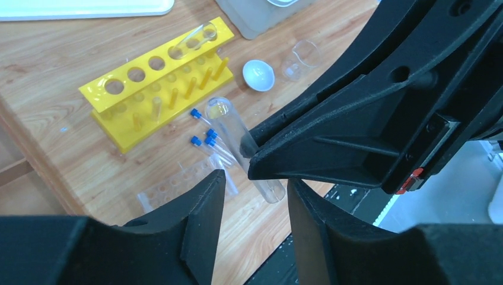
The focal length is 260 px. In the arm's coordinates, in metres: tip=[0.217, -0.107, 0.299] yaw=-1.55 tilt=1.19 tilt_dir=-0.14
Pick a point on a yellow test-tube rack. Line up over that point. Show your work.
Yellow test-tube rack: at (175, 81)
Spot straight below the gripper: (254, 177)
Offset right in the image ~ -0.048 m
Offset up in the image ~ 0.197 m
Image right, in the arm's axes = (cos(yaw), sin(yaw)) = (cos(-1.55), sin(-1.55)) = (0.021, -1.000)
Image up, in the arm's axes = (-sin(yaw), cos(yaw)) = (1.000, 0.021)
Move = offset right * image right + offset up * image up = -0.048 * (0.021, -1.000) + 0.197 * (1.000, 0.021) = (0.196, 0.052) m
Target = tip + move = (0.217, -0.107) + (0.196, 0.052) = (0.413, -0.055) m
Length of the move = sqrt(0.196**2 + 0.052**2) = 0.203 m
Lined up before moving (within 0.02 m)? 0.203 >= 0.02, so no
